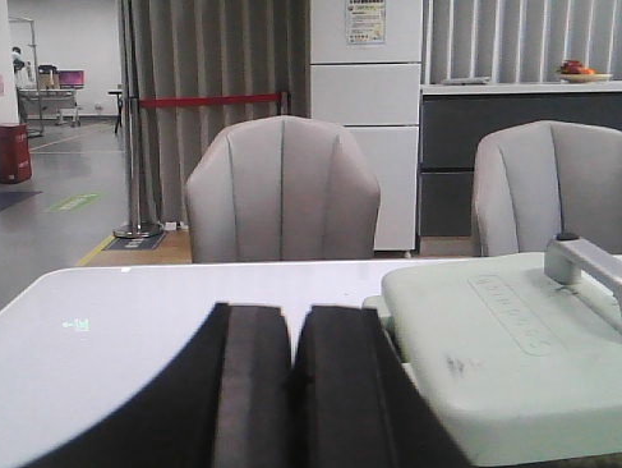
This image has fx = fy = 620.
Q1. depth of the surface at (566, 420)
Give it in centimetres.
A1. Maybe 35.4 cm.

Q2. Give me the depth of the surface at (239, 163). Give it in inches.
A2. Around 63.3 in.

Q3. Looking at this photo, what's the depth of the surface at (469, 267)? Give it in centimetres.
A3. Maybe 55.3 cm.

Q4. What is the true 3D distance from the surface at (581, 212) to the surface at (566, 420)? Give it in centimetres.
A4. 116.7 cm

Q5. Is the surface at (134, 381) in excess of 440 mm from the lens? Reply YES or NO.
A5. YES.

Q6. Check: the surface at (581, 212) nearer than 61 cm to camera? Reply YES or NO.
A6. NO.

